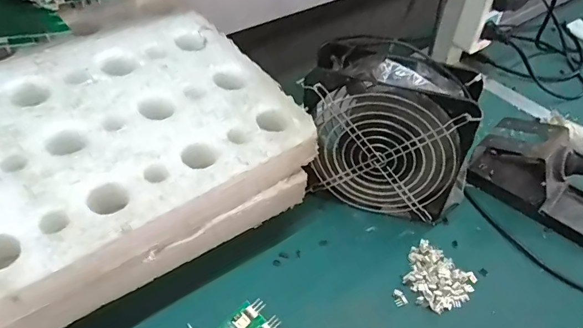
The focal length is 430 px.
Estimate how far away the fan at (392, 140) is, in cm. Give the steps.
Edge pixels: (394, 40), (394, 216)
True size: about 16.9 cm
Apparent size = 216 - 40 = 176 px
Depth = focal length * true size / apparent size = 430 * 16.9 / 176 = 41.3 cm
